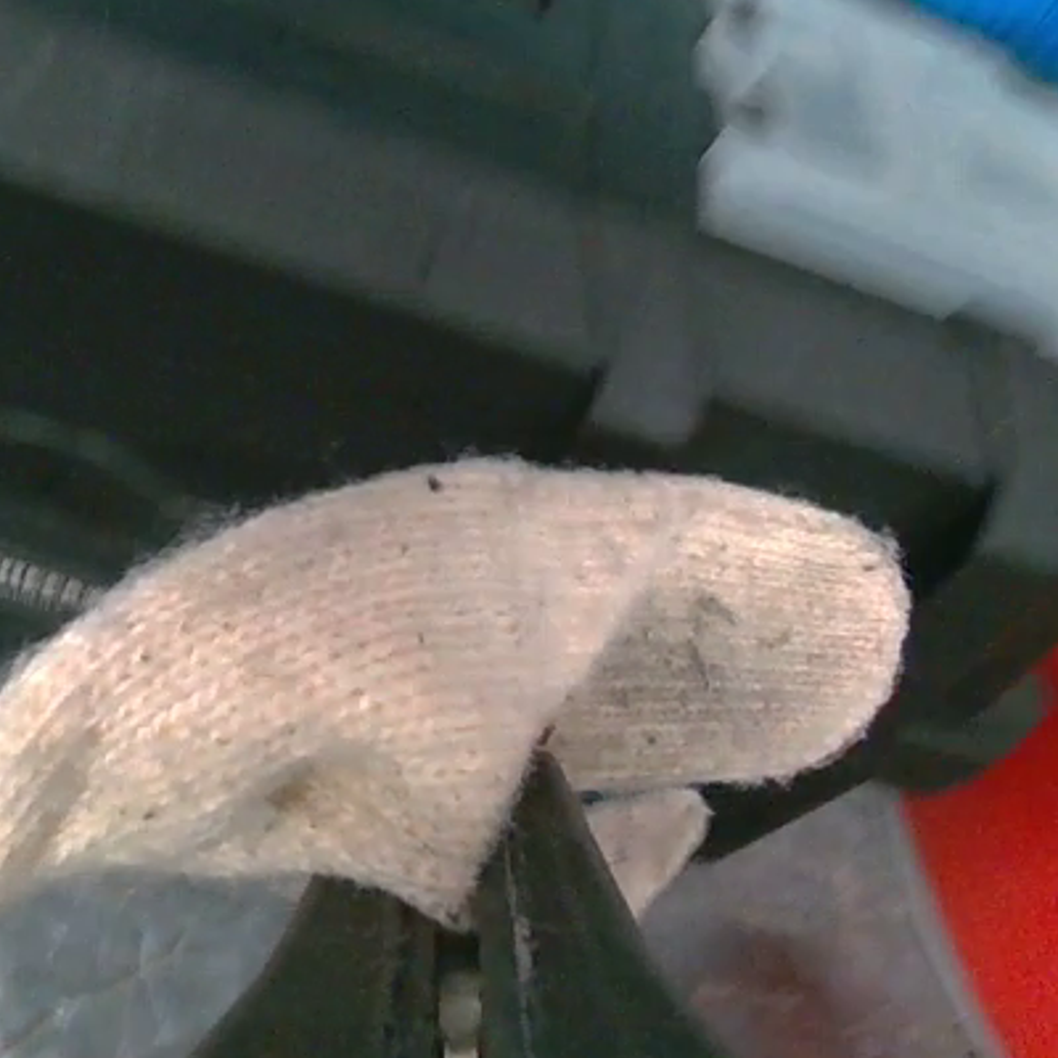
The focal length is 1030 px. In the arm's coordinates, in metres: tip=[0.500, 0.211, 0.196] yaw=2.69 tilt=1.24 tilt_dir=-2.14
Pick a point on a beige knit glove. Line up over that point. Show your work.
Beige knit glove: at (435, 675)
Going straight down, the gripper lands at: (436, 812)
Offset right in the picture ≈ -0.006 m
Offset up in the picture ≈ 0.001 m
Picture right, in the arm's axes = (cos(yaw), sin(yaw)) = (cos(2.69), sin(2.69)) = (-0.900, 0.436)
Picture up, in the arm's axes = (-sin(yaw), cos(yaw)) = (-0.436, -0.900)
Move = offset right × picture right + offset up × picture up = -0.006 × (-0.900, 0.436) + 0.001 × (-0.436, -0.900) = (0.005, -0.004) m
Goal = tip + move = (0.500, 0.211) + (0.005, -0.004) = (0.505, 0.207) m
Length of the move = √(0.005² + (-0.004)²) = 0.006 m
Lined up to begin with (within 0.02 m)? 0.006 < 0.02, so yes
